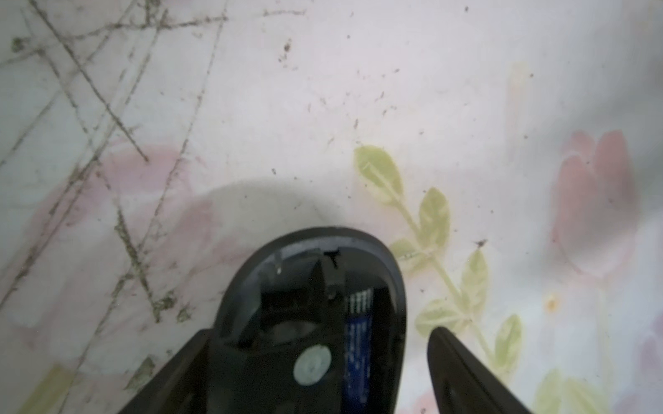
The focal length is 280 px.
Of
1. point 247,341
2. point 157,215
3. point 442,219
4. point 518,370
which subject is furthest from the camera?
point 518,370

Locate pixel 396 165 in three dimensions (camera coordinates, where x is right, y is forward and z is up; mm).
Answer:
(25, 110, 15)

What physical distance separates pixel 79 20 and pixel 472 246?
15.8cm

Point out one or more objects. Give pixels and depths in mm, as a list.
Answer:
- black mouse [308,310]: 75 mm

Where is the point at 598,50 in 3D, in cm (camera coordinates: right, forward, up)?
(12.1, 12.7, 6.7)

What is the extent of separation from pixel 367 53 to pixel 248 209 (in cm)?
6.9

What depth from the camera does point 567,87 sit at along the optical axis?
0.125 meters

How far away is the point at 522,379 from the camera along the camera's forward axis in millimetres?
139

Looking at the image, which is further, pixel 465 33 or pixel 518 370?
pixel 518 370

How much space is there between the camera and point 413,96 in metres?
0.108

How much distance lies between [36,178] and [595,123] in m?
0.218

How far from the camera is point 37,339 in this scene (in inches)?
3.44

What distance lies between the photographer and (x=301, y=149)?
100 mm

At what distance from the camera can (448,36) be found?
0.355 ft

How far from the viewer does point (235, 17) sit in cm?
8.9

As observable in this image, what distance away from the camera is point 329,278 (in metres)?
0.073

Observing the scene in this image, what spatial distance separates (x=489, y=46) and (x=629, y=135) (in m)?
0.087

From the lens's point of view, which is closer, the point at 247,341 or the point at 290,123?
the point at 247,341
